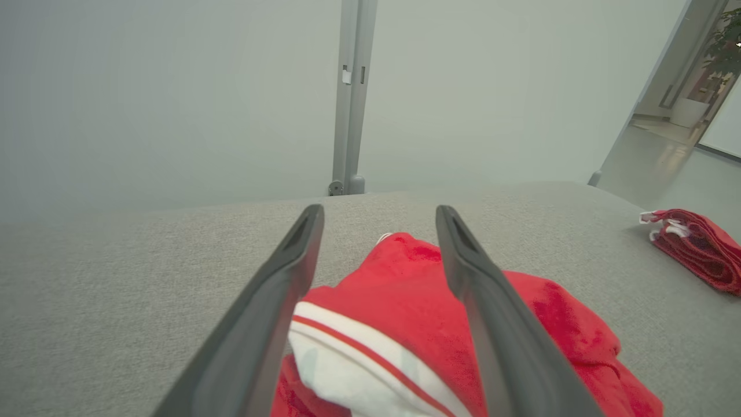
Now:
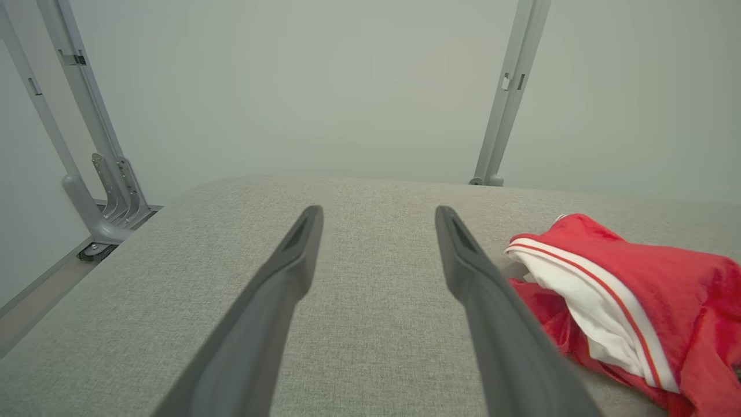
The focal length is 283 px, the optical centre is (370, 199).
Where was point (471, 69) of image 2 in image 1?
[303, 61]
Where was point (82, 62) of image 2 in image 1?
out of view
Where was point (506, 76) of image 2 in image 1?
[345, 69]
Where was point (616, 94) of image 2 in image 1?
[452, 86]
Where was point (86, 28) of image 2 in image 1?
out of view
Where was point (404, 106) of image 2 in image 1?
[231, 106]
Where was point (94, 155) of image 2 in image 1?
out of view
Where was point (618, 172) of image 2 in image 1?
[465, 160]
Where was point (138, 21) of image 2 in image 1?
out of view
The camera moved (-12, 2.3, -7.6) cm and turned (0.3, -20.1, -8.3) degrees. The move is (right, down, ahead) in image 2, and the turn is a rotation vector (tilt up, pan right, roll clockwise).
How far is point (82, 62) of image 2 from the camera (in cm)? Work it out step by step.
Same point in image 1: out of view, so can't triangulate
Depth by eye ≈ 62.4 cm
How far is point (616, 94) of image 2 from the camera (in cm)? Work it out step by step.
Same point in image 1: (452, 86)
Lens distortion: too large to triangulate
Depth by eye ≈ 64.2 cm
